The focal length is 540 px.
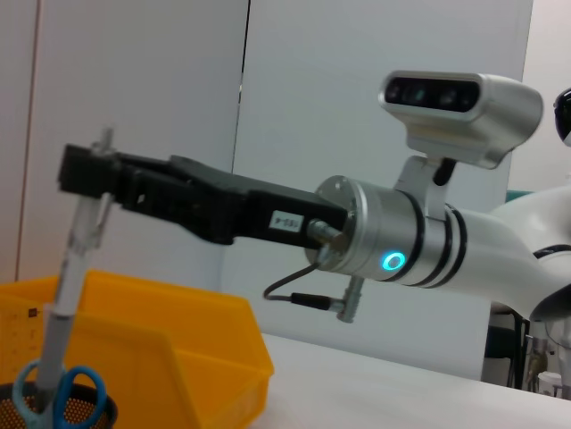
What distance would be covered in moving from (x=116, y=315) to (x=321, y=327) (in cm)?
35.8

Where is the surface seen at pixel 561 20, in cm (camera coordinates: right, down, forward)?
(116.2, -81.1, 225.7)

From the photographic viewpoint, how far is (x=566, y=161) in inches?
88.40

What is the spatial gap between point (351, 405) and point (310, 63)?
48.0 cm

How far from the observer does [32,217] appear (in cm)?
49.4

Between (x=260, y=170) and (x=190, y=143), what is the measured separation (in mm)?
144

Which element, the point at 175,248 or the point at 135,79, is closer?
the point at 135,79

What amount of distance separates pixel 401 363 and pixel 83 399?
0.557 metres

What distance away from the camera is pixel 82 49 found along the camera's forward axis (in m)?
0.520

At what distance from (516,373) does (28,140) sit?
2.025 meters

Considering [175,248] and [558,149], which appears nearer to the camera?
[175,248]

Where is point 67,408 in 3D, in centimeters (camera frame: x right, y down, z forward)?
(-12.2, 11.1, 31.6)

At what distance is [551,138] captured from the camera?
2262mm

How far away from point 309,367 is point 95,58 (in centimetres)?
44.5

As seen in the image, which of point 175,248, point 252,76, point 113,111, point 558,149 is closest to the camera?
point 113,111

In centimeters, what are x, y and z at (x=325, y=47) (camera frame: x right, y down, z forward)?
(6.7, -24.6, 79.6)

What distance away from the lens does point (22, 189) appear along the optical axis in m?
0.478

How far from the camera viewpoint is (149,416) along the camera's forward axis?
0.393 m

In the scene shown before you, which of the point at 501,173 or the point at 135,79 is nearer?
the point at 135,79

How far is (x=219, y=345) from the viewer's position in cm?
51.1

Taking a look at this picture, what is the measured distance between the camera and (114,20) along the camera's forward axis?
0.556 metres

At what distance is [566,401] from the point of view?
68.4cm

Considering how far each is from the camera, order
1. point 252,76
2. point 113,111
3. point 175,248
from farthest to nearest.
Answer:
1. point 252,76
2. point 175,248
3. point 113,111
